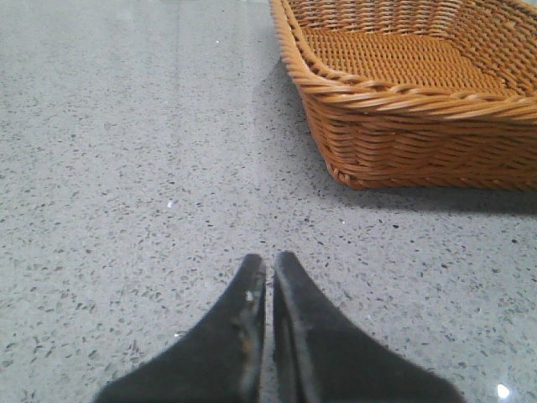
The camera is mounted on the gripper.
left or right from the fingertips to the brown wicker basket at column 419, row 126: right
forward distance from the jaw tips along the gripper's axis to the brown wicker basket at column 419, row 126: 0.081 m
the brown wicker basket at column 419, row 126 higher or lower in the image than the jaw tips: higher
